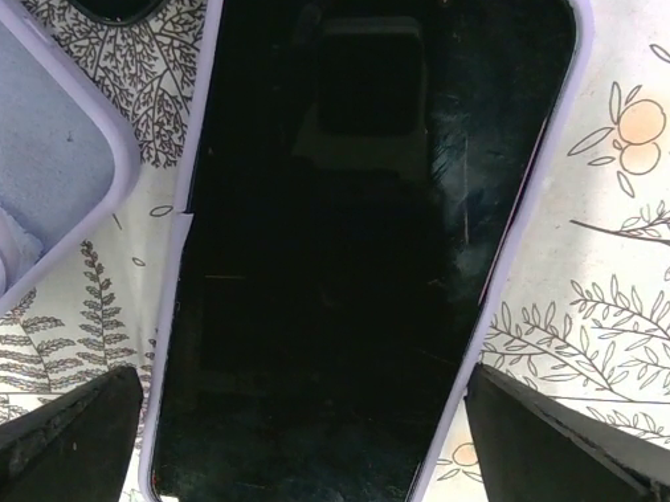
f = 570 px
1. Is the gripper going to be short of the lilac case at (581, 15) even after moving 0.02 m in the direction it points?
yep
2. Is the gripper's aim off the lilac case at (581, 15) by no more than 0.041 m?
nope
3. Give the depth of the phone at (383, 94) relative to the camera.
0.116 m
